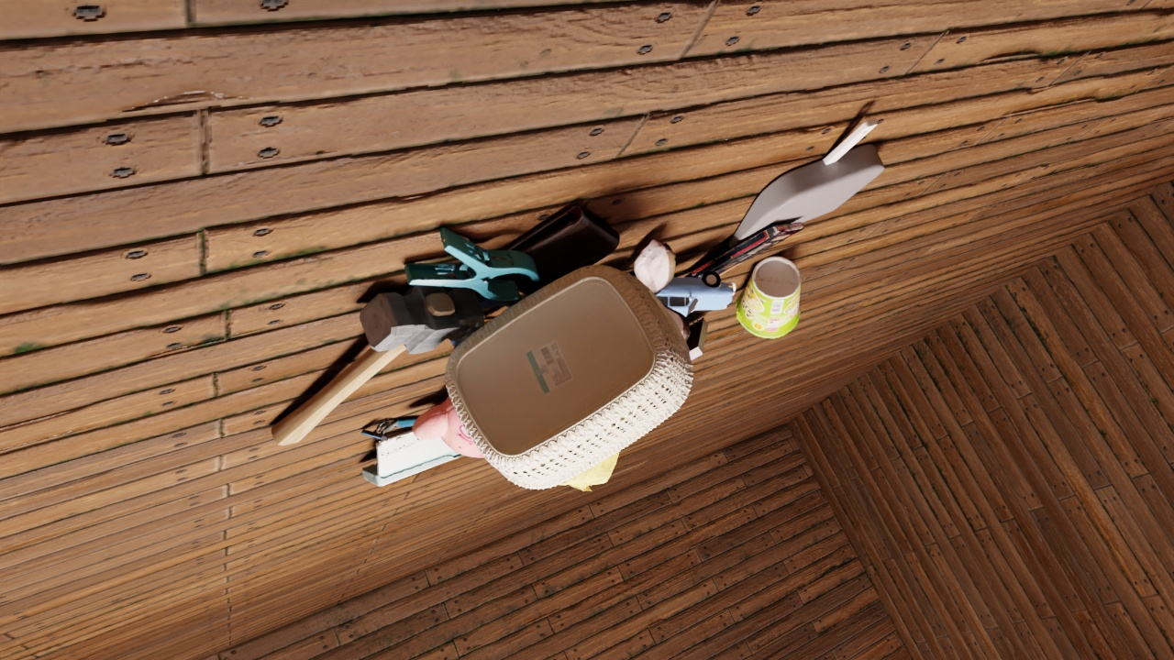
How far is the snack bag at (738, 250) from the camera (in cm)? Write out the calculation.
Endpoints: (695, 276), (797, 221)
Real span ≈ 15.0 cm
Apparent span = √((797 - 695)² + (276 - 221)²) = 116 px
Focal length ≈ 840 px
Distance from the camera = focal length × real span / apparent span = 840 × 15.0 / 116 = 108.6 cm
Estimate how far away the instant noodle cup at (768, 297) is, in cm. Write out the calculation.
Endpoints: (768, 257), (768, 339)
Real span ≈ 12.3 cm
Apparent span = 339 - 257 = 82 px
Distance from the camera = focal length × real span / apparent span = 840 × 12.3 / 82 = 126.0 cm
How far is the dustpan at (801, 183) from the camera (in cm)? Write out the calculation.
Endpoints: (731, 242), (876, 148)
Real span ≈ 20.3 cm
Apparent span = √((876 - 731)² + (242 - 148)²) = 173 px
Distance from the camera = focal length × real span / apparent span = 840 × 20.3 / 173 = 98.6 cm
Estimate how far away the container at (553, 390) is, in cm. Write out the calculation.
Endpoints: (467, 434), (671, 312)
Real span ≈ 23.9 cm
Apparent span = √((671 - 467)² + (434 - 312)²) = 238 px
Distance from the camera = focal length × real span / apparent span = 840 × 23.9 / 238 = 84.4 cm
